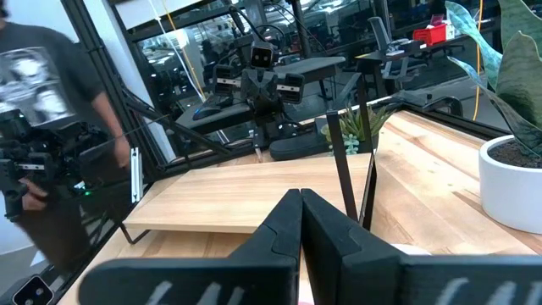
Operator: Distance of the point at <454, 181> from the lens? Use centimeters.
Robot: 40.2 centimeters.
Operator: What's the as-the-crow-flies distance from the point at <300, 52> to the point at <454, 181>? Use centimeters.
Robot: 132.3 centimeters.
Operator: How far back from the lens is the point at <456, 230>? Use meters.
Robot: 0.317 meters.
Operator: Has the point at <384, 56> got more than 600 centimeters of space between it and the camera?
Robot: No.
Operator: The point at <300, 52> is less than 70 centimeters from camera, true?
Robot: No.
